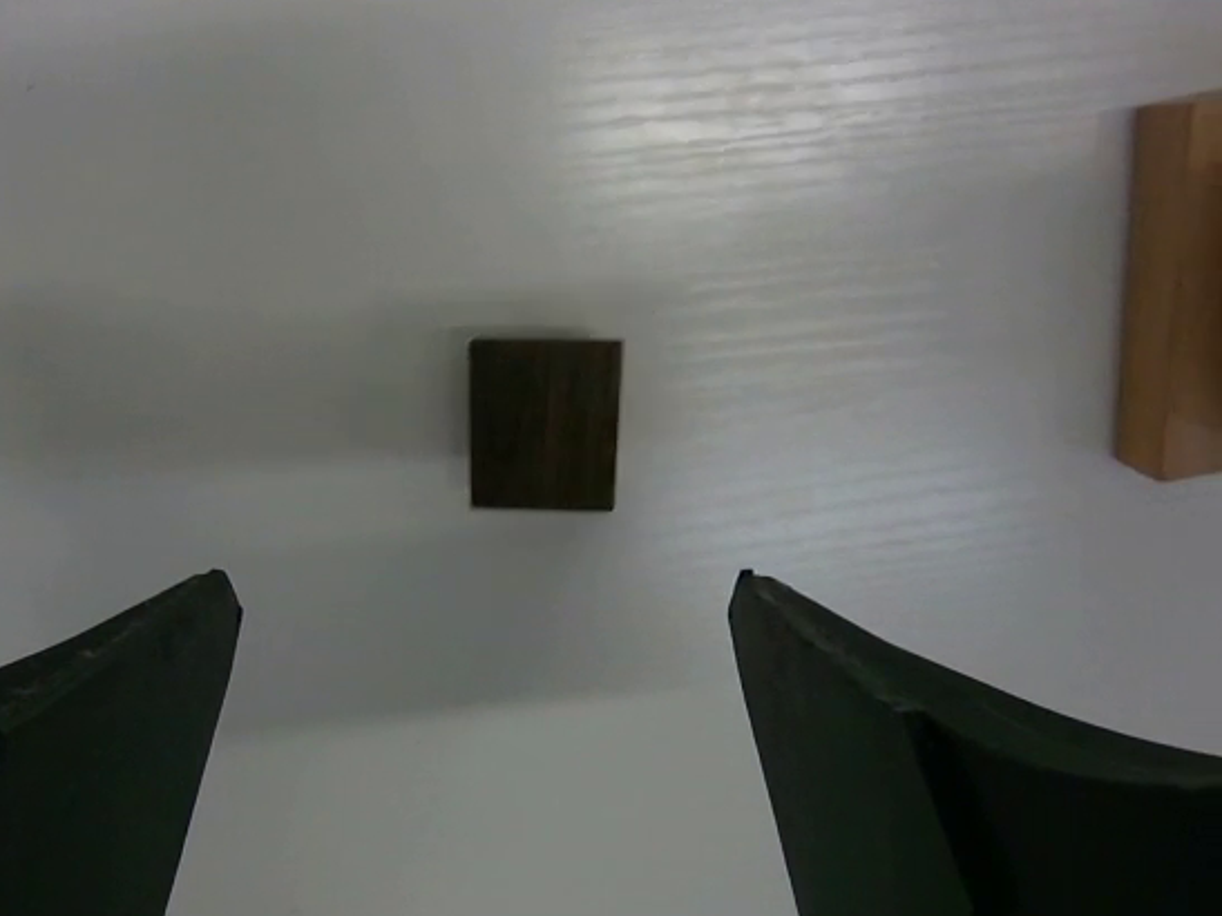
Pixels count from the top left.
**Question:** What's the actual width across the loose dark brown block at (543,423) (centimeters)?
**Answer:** 2.9 centimeters, roughly.

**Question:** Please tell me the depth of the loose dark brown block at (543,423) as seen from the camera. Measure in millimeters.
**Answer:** Approximately 171 millimeters.

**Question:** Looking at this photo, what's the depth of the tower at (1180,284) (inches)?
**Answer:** Close to 6.6 inches.

